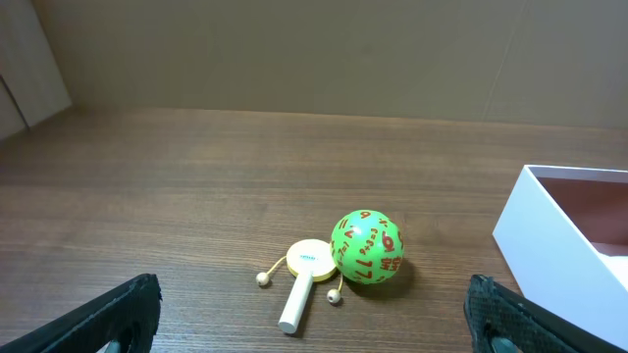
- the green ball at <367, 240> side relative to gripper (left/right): right
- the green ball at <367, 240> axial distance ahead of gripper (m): 0.142
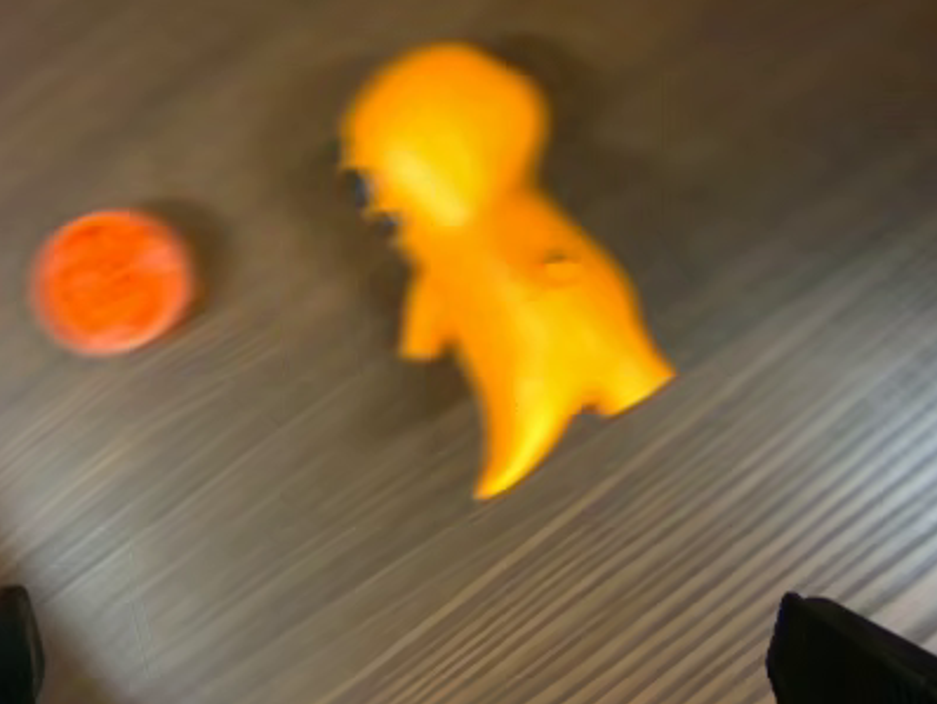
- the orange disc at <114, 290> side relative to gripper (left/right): left
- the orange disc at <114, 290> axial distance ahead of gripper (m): 0.191
